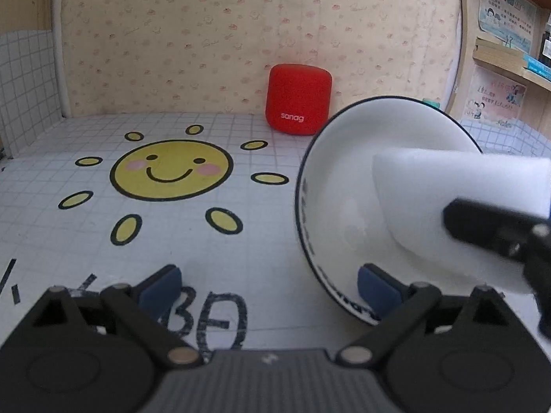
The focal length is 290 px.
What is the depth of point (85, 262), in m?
0.155
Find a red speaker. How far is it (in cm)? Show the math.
Pixel: (298, 99)
Opposite edges: (266, 96), (330, 103)
Size in pixels = sqrt((330 - 266)^2 + (103 - 96)^2) = 64 px
True size ≈ 7.6 cm
Depth = focal length * true size / size in pixels = 290 * 7.6 / 64 = 34.4 cm
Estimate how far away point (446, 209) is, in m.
0.108
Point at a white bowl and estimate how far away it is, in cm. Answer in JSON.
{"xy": [346, 180], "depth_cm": 14.4}
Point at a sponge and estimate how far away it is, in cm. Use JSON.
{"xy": [459, 188], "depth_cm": 10.3}
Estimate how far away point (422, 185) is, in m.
0.117
